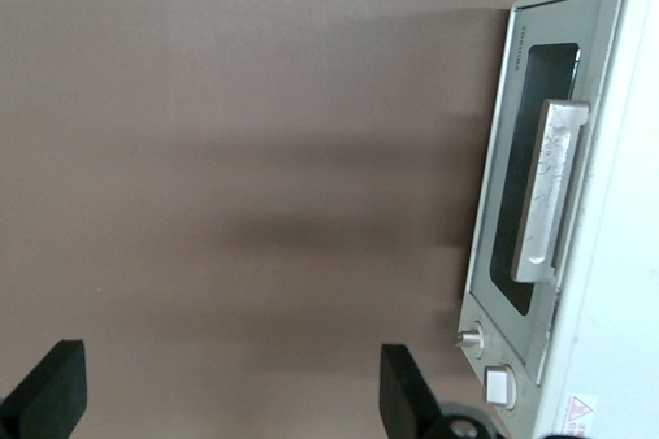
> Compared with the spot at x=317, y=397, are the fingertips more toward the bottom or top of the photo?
Top.
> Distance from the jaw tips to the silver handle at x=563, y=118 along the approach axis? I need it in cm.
Approximately 19.6cm.
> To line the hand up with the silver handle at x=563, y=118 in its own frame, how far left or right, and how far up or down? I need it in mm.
Right: 207mm, up: 66mm.
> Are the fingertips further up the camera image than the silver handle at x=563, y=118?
No.
